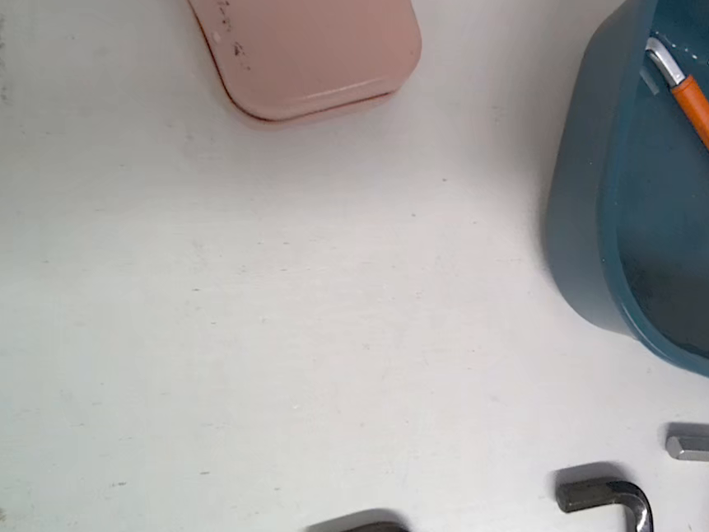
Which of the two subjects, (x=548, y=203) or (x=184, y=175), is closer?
(x=184, y=175)

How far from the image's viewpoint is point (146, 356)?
0.210 metres

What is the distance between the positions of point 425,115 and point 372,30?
0.043 metres

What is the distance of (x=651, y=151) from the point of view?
0.242m

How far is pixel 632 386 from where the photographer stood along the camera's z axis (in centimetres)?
24.2

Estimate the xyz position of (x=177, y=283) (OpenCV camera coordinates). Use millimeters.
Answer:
(-58, 6, 212)

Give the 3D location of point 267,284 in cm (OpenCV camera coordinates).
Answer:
(-2.9, 0.6, 21.7)

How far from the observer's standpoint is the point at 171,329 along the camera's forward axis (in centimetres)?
21.2

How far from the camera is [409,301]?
0.226 m

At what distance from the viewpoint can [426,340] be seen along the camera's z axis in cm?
22.6

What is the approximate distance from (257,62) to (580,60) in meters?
0.146

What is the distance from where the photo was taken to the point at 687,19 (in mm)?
232

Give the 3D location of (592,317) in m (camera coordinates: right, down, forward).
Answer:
(0.100, 0.020, 0.218)

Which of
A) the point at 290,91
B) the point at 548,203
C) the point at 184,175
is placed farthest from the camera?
the point at 548,203

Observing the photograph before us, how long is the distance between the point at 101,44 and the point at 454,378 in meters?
0.169

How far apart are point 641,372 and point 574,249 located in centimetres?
8.8

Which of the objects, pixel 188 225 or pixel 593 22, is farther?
pixel 593 22

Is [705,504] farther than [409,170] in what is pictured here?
Yes

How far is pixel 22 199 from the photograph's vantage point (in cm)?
20.6

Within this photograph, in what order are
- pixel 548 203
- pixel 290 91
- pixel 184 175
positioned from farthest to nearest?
pixel 548 203, pixel 184 175, pixel 290 91

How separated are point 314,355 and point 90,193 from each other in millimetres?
90

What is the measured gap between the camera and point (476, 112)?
0.233 metres

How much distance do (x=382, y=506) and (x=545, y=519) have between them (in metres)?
0.075
